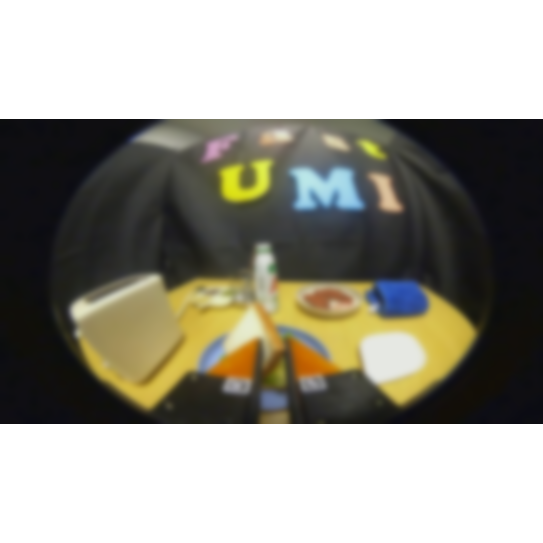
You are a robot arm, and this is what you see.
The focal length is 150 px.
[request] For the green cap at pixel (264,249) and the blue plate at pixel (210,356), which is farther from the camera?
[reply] green cap
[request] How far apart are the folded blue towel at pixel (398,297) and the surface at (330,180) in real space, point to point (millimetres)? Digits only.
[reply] 696
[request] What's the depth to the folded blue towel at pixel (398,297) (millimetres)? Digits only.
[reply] 296
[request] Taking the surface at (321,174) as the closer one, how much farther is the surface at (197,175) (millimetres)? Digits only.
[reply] 106
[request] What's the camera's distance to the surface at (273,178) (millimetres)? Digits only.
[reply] 674
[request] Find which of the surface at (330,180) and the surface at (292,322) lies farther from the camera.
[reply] surface at (330,180)
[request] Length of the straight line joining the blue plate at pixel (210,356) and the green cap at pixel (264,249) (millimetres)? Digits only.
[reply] 301
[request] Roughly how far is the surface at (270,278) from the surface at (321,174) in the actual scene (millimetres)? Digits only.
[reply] 703
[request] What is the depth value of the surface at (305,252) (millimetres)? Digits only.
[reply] 717
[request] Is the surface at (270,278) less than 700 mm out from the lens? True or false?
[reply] true
